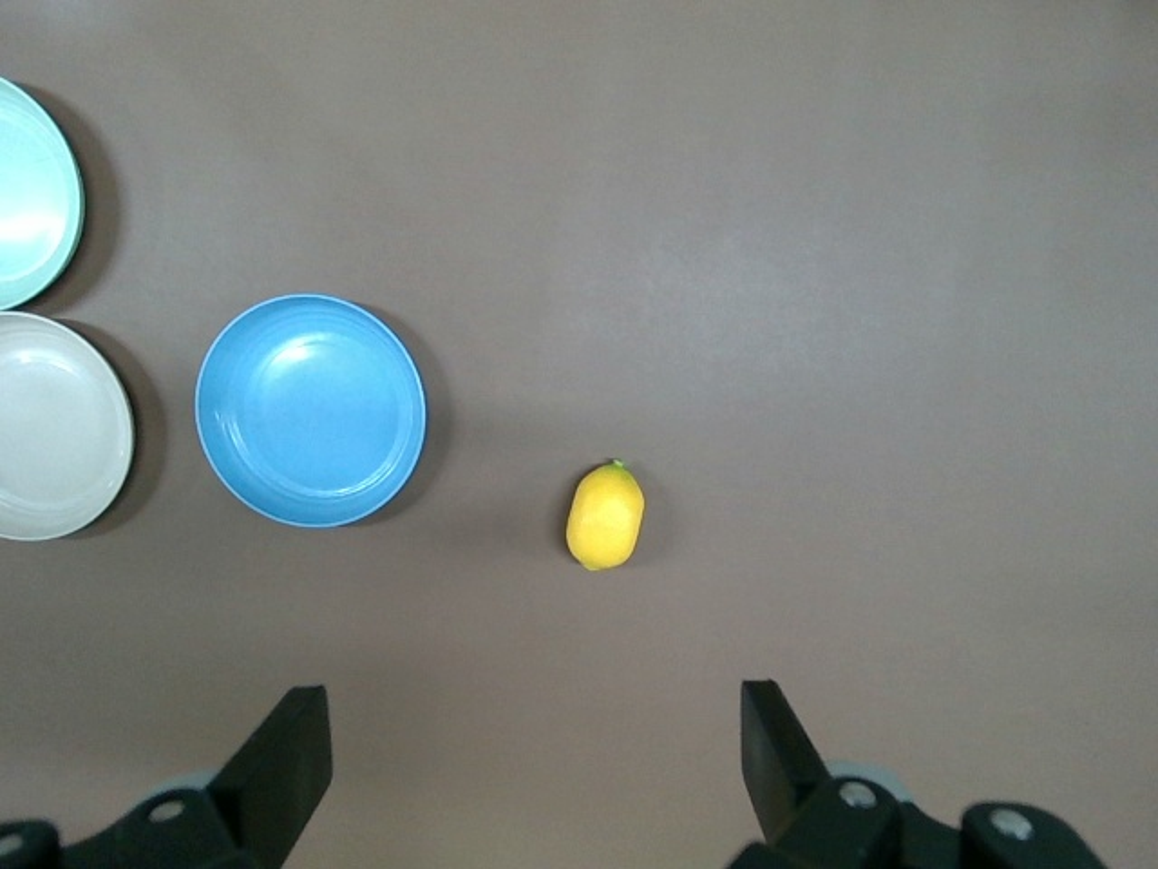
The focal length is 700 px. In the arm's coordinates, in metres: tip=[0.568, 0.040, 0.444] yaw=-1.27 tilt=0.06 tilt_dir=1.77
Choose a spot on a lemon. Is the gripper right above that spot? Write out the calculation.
Lemon: at (605, 520)
Going straight down, the gripper lands at: (596, 448)
Offset right in the picture: about 0.009 m
Offset up in the picture: about -0.049 m
Picture right, in the arm's axes = (cos(yaw), sin(yaw)) = (cos(-1.27), sin(-1.27)) = (0.296, -0.955)
Picture up, in the arm's axes = (-sin(yaw), cos(yaw)) = (0.955, 0.296)
Move = offset right * picture right + offset up * picture up = 0.009 * (0.296, -0.955) + (-0.049) * (0.955, 0.296) = (-0.044, -0.023) m
New position = tip + move = (0.568, 0.040) + (-0.044, -0.023) = (0.524, 0.017) m
Distance to move = sqrt((-0.044)^2 + (-0.023)^2) = 0.050 m
Lined up (within 0.02 m)? 0.050 >= 0.02, so no
